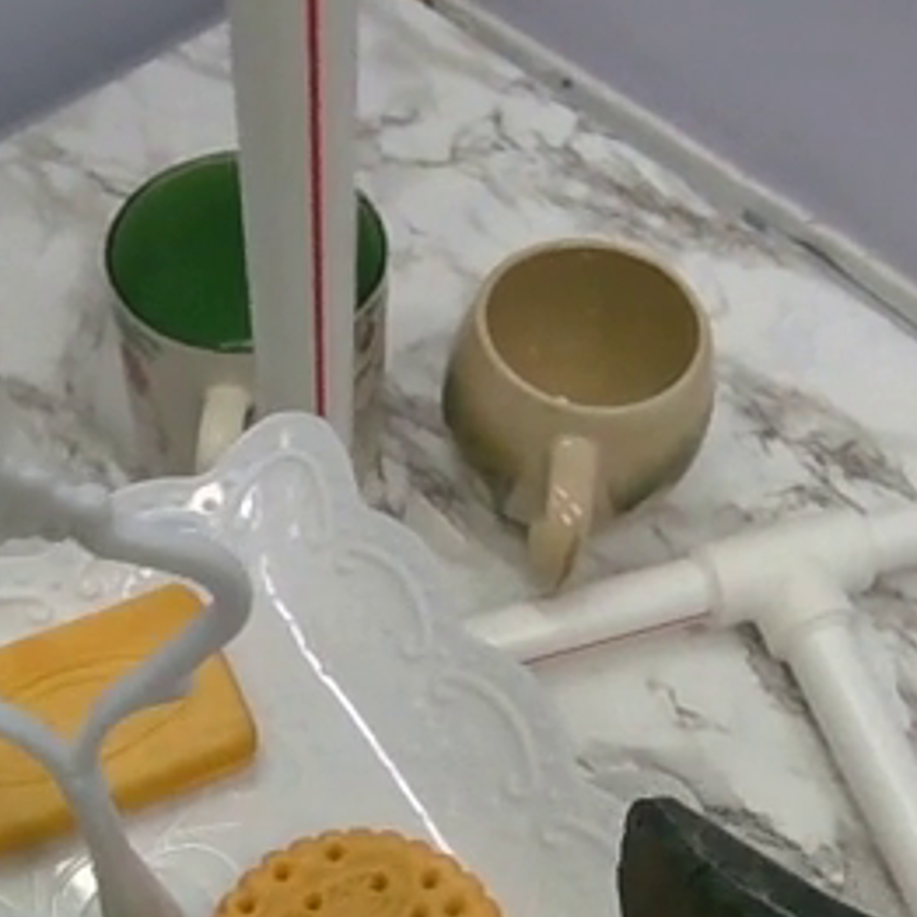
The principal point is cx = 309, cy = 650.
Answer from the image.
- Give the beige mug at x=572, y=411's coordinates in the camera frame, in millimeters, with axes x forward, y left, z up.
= 478, -92, 83
